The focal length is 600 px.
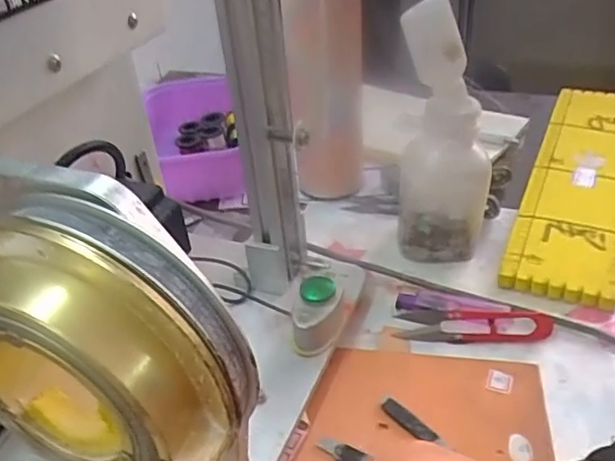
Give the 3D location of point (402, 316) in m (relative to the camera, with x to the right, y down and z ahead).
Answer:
(0.067, 0.061, 0.424)

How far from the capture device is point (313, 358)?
0.38 meters

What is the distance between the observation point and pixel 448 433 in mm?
351

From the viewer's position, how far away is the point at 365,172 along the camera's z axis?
1.951 ft

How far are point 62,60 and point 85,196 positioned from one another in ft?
0.49

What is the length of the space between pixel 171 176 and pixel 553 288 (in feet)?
1.09

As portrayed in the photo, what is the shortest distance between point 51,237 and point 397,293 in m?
0.30

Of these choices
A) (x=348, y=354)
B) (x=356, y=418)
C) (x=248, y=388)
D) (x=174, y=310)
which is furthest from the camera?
(x=348, y=354)

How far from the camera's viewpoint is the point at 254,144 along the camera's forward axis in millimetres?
372

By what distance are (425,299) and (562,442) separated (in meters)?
0.13

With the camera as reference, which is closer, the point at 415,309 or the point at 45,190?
the point at 45,190

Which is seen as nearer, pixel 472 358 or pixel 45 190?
pixel 45 190

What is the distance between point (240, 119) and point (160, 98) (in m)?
0.33

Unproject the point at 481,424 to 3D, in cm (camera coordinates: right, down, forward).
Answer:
(10.2, 11.4, 35.4)

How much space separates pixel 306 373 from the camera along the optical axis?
375 millimetres

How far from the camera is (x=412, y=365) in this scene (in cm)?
39.4

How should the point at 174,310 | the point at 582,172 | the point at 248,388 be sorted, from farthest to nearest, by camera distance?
the point at 582,172 > the point at 248,388 > the point at 174,310

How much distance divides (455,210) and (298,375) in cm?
17.5

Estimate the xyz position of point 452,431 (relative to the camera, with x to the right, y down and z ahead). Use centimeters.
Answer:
(8.5, 11.8, 35.1)

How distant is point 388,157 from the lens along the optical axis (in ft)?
1.96

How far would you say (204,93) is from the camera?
0.65 metres

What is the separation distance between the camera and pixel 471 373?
387 millimetres

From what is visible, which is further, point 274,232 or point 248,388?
point 274,232
